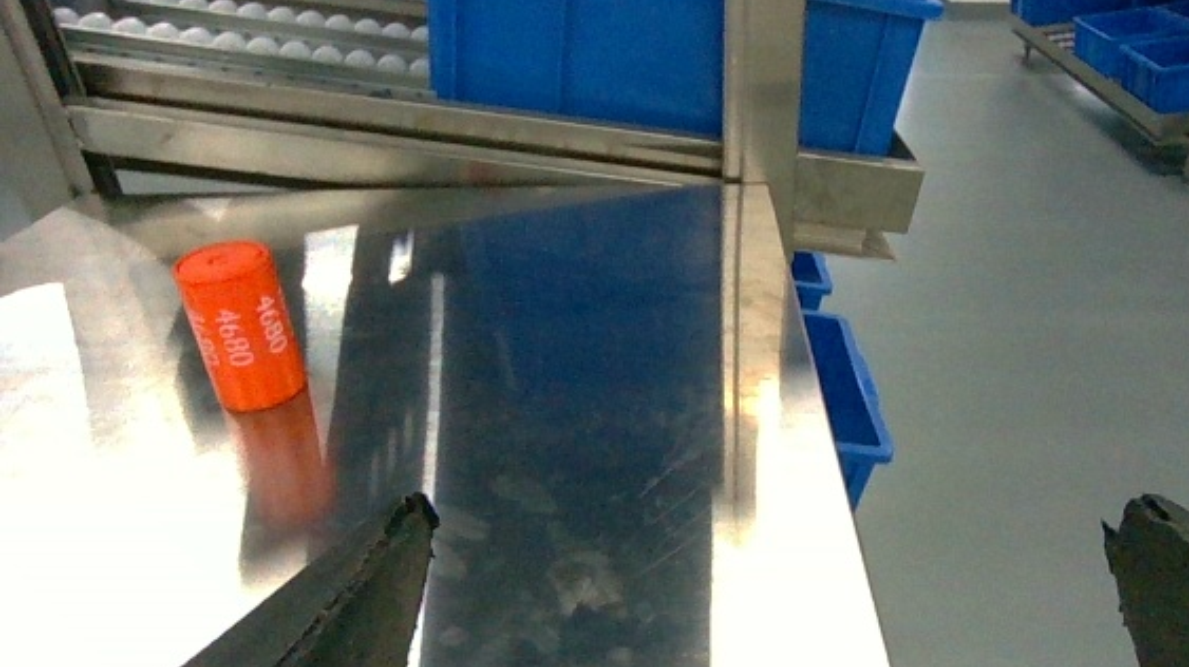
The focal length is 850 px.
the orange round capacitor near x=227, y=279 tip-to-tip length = 0.090 meters
